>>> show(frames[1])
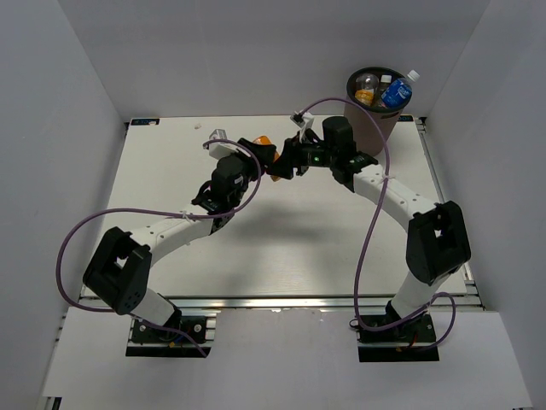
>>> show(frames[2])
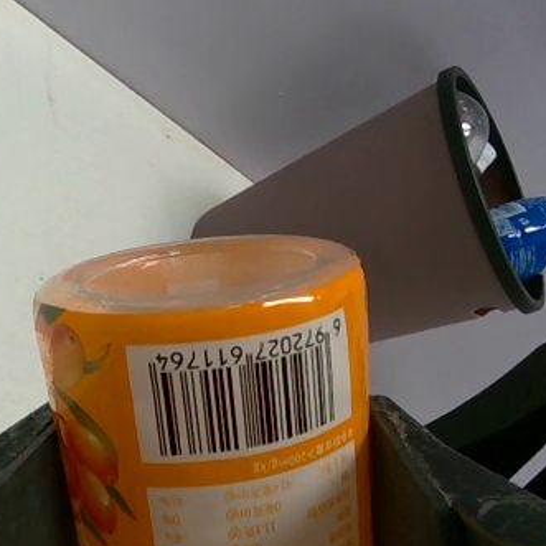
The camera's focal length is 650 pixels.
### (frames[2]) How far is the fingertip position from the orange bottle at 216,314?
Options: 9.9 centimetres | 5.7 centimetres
5.7 centimetres

